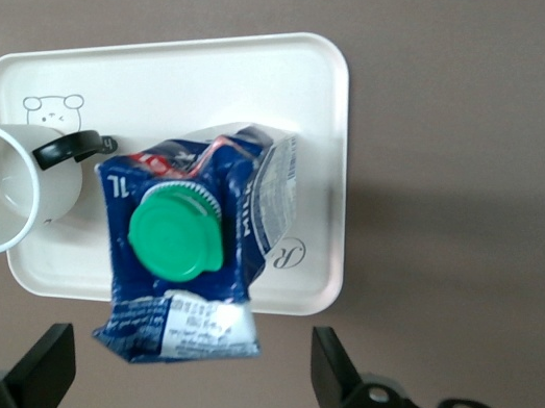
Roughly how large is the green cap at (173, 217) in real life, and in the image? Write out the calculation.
Physical size: about 3.4 cm
Edge pixels: (170, 183), (179, 281)
Size in the image = sqrt((179 - 170)^2 + (281 - 183)^2) = 98 px
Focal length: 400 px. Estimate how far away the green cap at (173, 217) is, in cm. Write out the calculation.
Depth = focal length * physical size / size in the image = 400 * 3.4 / 98 = 13.9 cm
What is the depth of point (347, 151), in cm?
30.7
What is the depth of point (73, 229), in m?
0.369
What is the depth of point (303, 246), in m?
0.327
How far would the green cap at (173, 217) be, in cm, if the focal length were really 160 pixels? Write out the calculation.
Depth = focal length * physical size / size in the image = 160 * 3.4 / 98 = 5.6 cm
